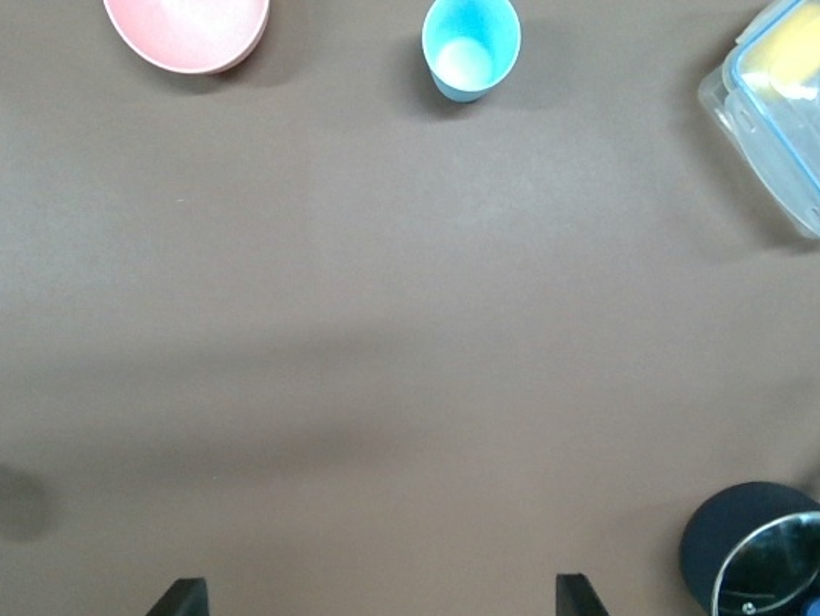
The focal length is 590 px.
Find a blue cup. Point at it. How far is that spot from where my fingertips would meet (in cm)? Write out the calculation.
Where the fingertips would meet: pixel (385, 583), depth ≈ 16.4 cm
Blue cup: pixel (470, 37), depth ≈ 51.9 cm
Ahead = object depth − fingertip depth = 51.9 − 16.4 = 35.5 cm
Right of the fingertips ≈ 5.1 cm
Down from the fingertips ≈ -35.3 cm
Distance = √(ahead² + right² + down²) = √(35.5² + 5.1² + (-35.3)²) = 50.3 cm
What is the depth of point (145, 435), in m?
0.603
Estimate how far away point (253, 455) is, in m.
0.607
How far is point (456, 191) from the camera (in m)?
0.556
